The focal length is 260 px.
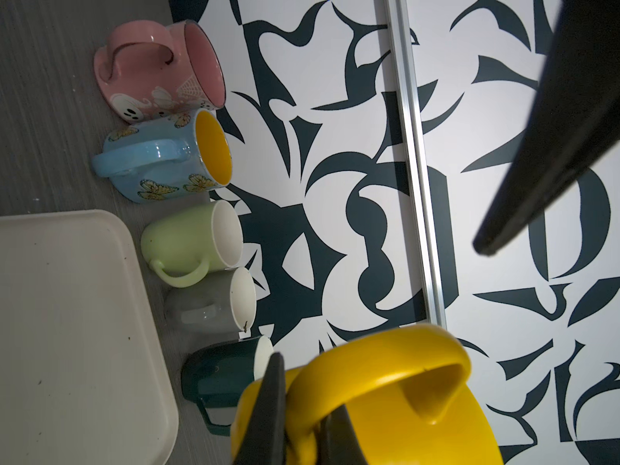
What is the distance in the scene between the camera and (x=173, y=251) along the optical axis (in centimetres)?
31.2

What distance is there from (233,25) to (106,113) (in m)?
0.325

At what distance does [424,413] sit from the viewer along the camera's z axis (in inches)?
3.80

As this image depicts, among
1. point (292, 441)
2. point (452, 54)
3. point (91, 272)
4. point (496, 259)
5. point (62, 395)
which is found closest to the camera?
point (292, 441)

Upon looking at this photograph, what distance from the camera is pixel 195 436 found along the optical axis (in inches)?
14.60

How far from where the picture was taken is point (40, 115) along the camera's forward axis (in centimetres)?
24.2

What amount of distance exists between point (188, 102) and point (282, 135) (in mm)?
238

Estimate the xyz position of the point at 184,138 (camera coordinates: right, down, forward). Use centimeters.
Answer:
(-12.8, -9.0, 27.1)

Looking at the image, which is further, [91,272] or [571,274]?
[571,274]

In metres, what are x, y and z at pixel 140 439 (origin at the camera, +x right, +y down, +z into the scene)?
(-0.181, 0.209, 0.284)

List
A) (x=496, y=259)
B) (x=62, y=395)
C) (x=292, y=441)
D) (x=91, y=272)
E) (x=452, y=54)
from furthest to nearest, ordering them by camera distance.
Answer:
1. (x=496, y=259)
2. (x=452, y=54)
3. (x=91, y=272)
4. (x=62, y=395)
5. (x=292, y=441)

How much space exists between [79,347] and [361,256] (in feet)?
1.455

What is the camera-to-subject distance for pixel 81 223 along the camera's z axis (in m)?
0.259

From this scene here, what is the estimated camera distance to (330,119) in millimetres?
515

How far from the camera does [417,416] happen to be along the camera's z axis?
3.80 inches

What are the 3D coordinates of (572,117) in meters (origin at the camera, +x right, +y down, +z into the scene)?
(0.062, -0.025, 0.060)

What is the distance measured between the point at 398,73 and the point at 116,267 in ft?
1.681

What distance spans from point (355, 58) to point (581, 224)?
519 mm

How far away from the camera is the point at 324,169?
1.738ft

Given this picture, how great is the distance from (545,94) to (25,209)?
0.328 meters

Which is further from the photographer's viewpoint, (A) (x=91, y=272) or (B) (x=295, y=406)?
(A) (x=91, y=272)

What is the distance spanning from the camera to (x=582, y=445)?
53.5 cm

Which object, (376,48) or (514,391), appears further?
(514,391)
